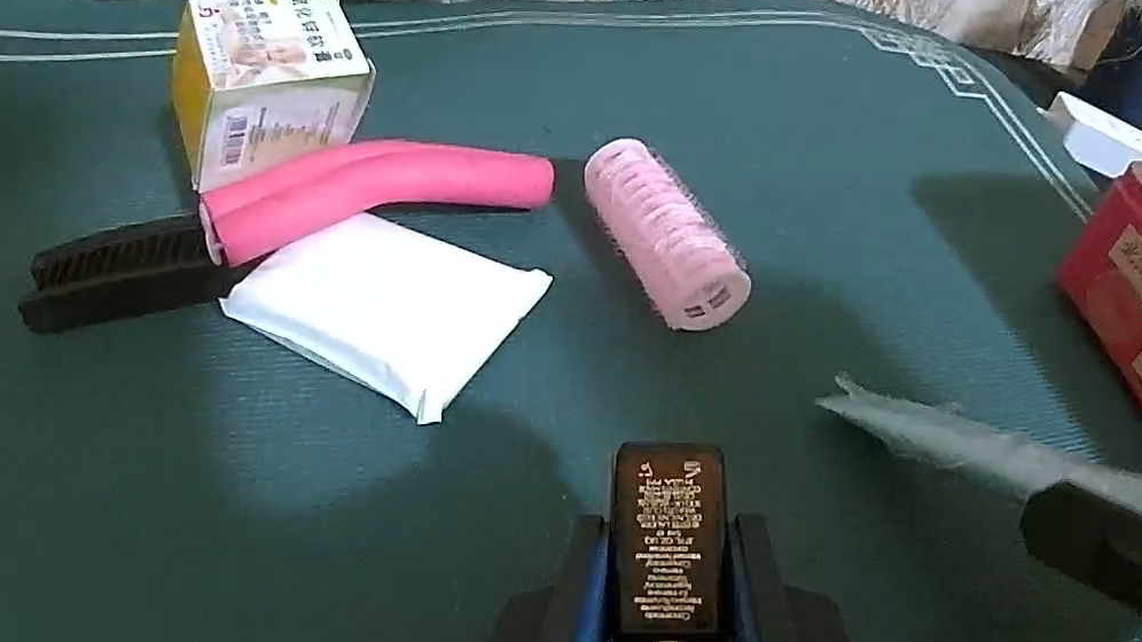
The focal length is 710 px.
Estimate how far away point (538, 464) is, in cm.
17.2
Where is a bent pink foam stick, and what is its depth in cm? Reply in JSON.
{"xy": [383, 174], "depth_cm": 19.5}
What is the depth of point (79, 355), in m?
0.158
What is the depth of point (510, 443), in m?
0.174
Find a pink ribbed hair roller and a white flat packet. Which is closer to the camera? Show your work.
Pink ribbed hair roller: at (665, 250), depth ~ 20.6 cm
White flat packet: at (385, 306), depth ~ 17.7 cm
Depths: 17.7 < 20.6
Closer to the camera: white flat packet
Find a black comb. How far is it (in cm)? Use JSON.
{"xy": [109, 272], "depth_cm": 16.3}
